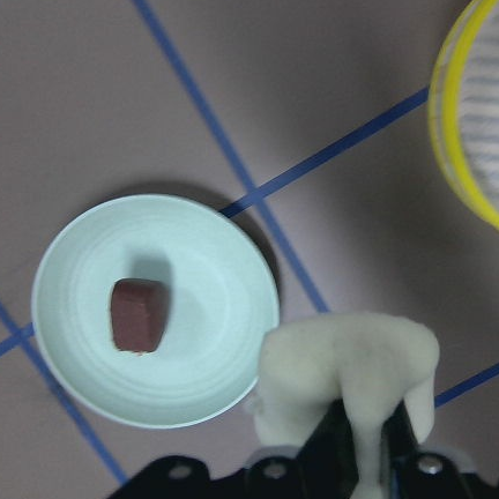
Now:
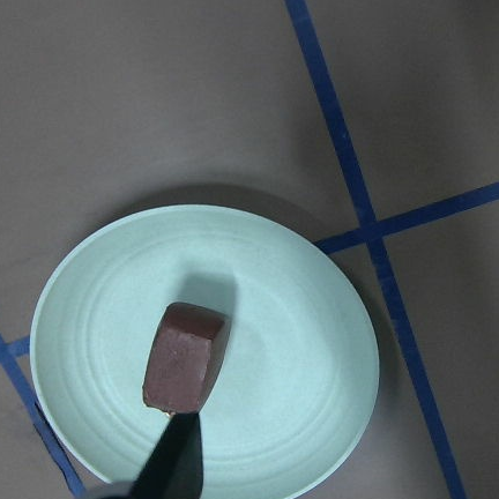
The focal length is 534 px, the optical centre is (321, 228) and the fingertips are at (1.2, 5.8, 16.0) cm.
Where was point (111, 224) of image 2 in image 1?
[72, 221]
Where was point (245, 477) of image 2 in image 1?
[203, 397]
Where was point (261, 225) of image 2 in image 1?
[177, 205]
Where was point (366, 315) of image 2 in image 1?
[263, 258]
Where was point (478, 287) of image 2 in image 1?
[339, 219]
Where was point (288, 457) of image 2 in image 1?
[231, 376]
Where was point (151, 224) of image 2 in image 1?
[101, 218]
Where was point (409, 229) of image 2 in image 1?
[281, 188]
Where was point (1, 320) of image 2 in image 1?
[14, 312]
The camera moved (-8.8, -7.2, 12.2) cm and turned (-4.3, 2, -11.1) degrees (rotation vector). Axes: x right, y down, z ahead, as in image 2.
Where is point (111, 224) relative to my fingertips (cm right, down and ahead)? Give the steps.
Same point in image 1: (72, 221)
Lens distortion: small
Without the rotation = (72, 221) rotated by (4.3, -2, 11.1) degrees = (57, 130)
Parallax in y = 130 - 224 = -94 px
Pixels from centre = 130 - 228 = -98 px
Depth = (focal length * move down - pixels from centre * move ahead) / parallax = (534 * (-7.2) - (-98) * 12.2) / (-94) = (-3844.8 - (-1195.6)) / (-94) = -2649.2 / (-94) = 28.2 cm
Right of the camera = (x - centre x) * depth / focal length = (111 - 321) * 28.2 / 534 = -11.1 cm
Down from the camera = (y - centre y) * depth / focal length = (224 - 228) * 28.2 / 534 = -0.2 cm
From the fingertips = (right, down, depth) - fingertips = (-11.1, -0.2, 28.2) - (1.2, 5.8, 16.0) = (-12.3, -6.0, 12.2) cm
Between the fingers? no
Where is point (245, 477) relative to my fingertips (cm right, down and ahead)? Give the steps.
Same point in image 1: (203, 397)
Lens distortion: small
Without the rotation = (203, 397) rotated by (4.3, -2, 11.1) degrees = (160, 328)
Parallax in y = 328 - 477 = -149 px
Pixels from centre = 328 - 228 = 100 px
Depth = (focal length * move down - pixels from centre * move ahead) / parallax = (534 * (-7.2) - 100 * 12.2) / (-149) = (-3844.8 - 1220) / (-149) = -5064.8 / (-149) = 34.0 cm
Right of the camera = (x - centre x) * depth / focal length = (245 - 321) * 34.0 / 534 = -4.8 cm
Down from the camera = (y - centre y) * depth / focal length = (477 - 228) * 34.0 / 534 = 15.9 cm
From the fingertips = (right, down, depth) - fingertips = (-4.8, 15.9, 34.0) - (1.2, 5.8, 16.0) = (-6.0, 10.1, 18.0) cm
Between the fingers? no
